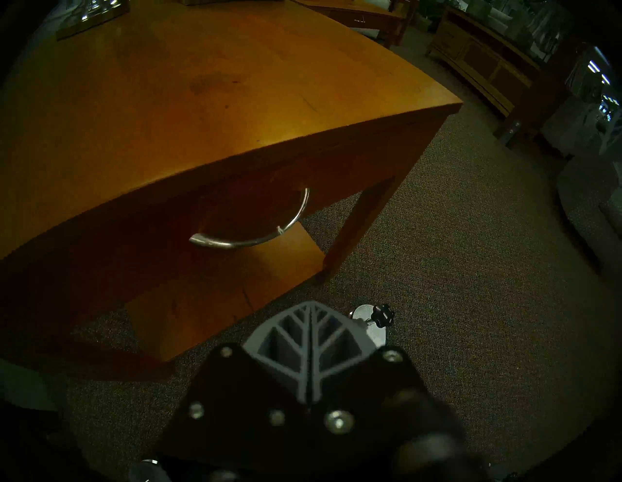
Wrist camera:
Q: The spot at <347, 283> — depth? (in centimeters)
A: 78.8 centimeters
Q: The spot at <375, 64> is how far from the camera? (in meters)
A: 0.252 meters
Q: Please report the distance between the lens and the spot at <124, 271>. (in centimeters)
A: 15.3 centimeters
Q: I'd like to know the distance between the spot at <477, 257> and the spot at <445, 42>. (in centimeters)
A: 276.9 centimeters
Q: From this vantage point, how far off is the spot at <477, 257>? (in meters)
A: 0.975 meters
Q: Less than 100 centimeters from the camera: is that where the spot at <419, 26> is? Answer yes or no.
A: no
